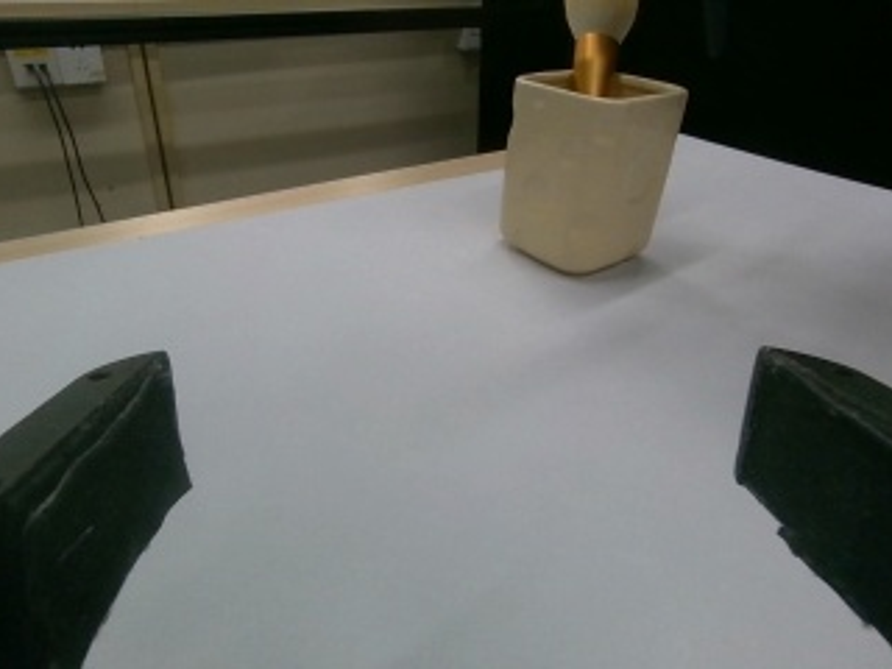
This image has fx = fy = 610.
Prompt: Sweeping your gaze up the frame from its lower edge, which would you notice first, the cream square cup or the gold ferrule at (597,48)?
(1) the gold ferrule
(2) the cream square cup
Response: 2

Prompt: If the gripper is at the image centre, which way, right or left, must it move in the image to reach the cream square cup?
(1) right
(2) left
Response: 1

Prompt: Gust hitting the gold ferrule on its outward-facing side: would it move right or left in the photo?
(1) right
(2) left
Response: 2

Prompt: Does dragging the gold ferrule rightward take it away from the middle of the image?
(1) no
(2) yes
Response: 2

